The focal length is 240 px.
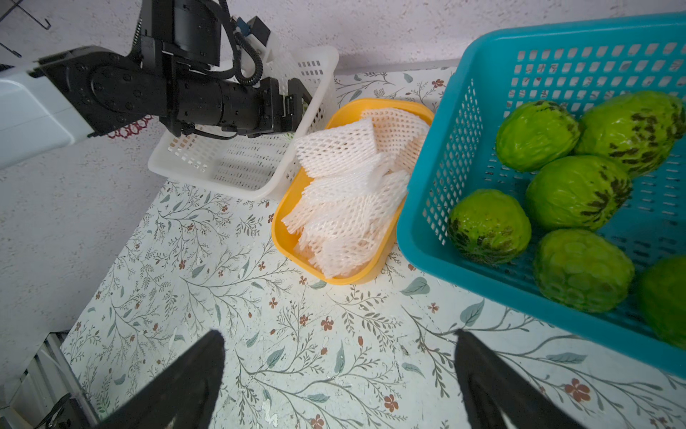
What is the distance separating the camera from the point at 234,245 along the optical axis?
0.435m

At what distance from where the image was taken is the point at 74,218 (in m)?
0.547

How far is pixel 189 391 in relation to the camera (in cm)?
7.5

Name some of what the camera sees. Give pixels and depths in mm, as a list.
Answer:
- yellow tray (283,229): 335 mm
- teal basket (427,149): 237 mm

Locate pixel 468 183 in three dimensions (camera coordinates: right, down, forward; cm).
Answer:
(16.4, -3.2, 30.5)

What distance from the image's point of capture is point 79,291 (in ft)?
1.890

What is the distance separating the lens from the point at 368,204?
26.8 centimetres

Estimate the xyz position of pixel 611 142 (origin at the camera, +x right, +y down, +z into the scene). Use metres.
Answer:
(0.247, -0.057, 0.217)

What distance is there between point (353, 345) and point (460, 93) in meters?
0.292

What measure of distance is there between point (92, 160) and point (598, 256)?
2.862ft

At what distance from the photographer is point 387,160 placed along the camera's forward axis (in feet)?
0.902

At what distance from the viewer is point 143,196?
651 mm

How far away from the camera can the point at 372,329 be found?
0.289 meters

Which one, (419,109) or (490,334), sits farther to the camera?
(419,109)

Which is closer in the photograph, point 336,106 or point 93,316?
point 336,106

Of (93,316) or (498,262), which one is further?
(93,316)

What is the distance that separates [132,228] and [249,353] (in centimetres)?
54.6

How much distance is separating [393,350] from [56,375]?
2.209 ft
